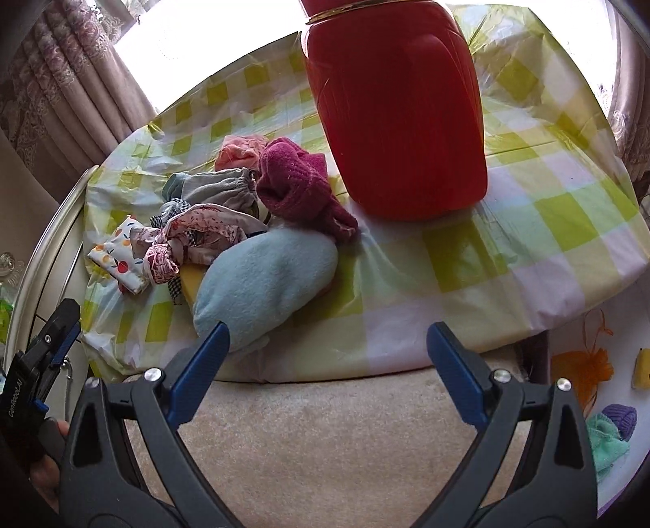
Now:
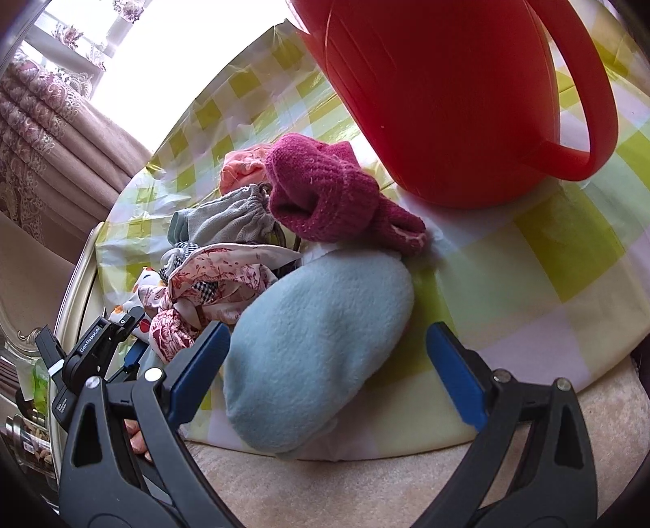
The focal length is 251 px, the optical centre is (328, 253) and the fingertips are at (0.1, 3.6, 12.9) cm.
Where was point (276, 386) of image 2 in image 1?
[235, 299]
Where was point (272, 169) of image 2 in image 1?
[266, 163]
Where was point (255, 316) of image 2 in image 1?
[230, 255]
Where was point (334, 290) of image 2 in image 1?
[285, 248]
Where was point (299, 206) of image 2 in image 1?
[276, 192]
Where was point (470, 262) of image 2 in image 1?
[383, 253]
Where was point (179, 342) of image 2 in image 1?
[169, 266]
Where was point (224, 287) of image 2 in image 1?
[208, 237]
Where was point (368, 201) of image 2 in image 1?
[321, 199]
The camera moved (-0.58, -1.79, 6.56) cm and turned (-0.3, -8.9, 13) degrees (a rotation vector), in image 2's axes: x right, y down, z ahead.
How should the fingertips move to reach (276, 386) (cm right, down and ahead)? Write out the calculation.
Same point in image 1: (235, 299)
Lens distortion: too large to triangulate
Depth ≈ 9.6 cm
Right of the camera ≈ -2.3 cm
Down from the camera ≈ 5.8 cm
Offset = (right, down, depth) - fingertips = (-2.3, 5.8, 9.6) - (0.1, 3.6, 12.9) = (-2.4, 2.2, -3.3) cm
Between the fingers? maybe
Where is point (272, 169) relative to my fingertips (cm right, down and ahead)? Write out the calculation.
Same point in image 1: (266, 163)
Lens distortion: too large to triangulate
Depth ≈ 13.1 cm
Right of the camera ≈ -3.1 cm
Down from the camera ≈ -4.6 cm
Offset = (right, down, depth) - fingertips = (-3.1, -4.6, 13.1) - (0.1, 3.6, 12.9) = (-3.2, -8.2, 0.2) cm
Between the fingers? no
